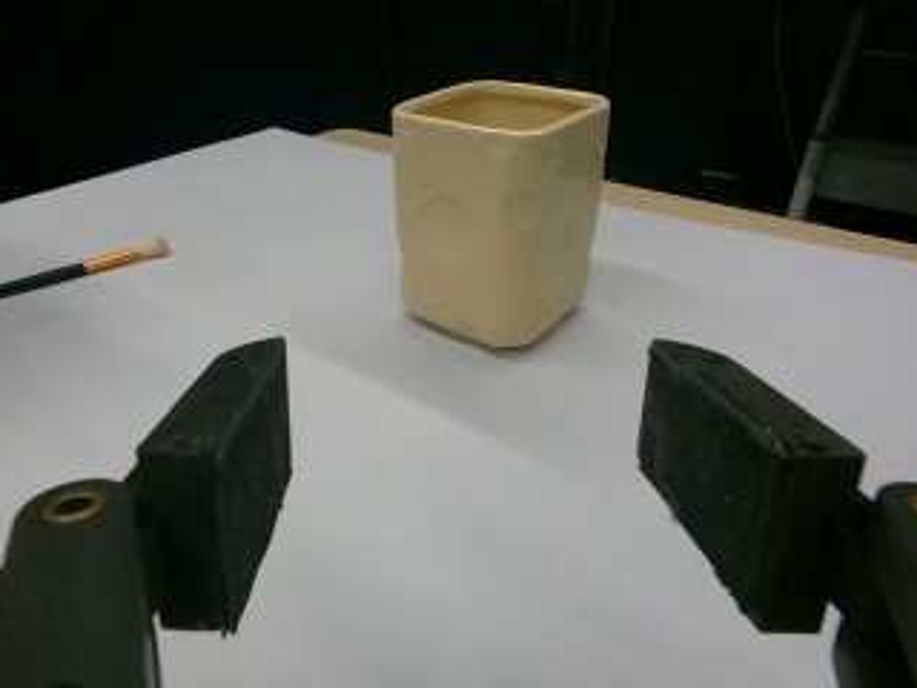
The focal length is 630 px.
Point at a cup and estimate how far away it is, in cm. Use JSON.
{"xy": [497, 139], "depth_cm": 24.7}
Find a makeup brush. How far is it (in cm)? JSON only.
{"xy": [150, 250], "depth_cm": 41.5}
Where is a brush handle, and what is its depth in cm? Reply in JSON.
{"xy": [67, 273], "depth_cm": 39.3}
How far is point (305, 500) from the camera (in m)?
0.23
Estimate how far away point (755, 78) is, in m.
1.68
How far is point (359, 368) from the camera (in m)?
0.30
